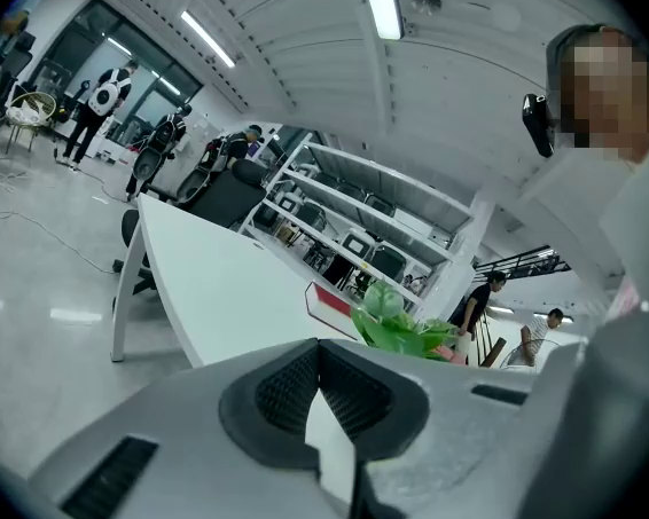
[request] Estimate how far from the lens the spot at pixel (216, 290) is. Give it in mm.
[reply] 267 mm
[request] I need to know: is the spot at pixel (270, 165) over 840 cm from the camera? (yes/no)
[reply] no
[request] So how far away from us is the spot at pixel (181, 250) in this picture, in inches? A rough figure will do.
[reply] 11 in
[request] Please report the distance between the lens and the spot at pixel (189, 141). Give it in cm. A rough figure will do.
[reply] 250 cm
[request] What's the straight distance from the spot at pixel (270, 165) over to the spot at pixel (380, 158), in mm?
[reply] 3820 mm
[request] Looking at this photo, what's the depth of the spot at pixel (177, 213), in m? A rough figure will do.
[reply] 0.42 m
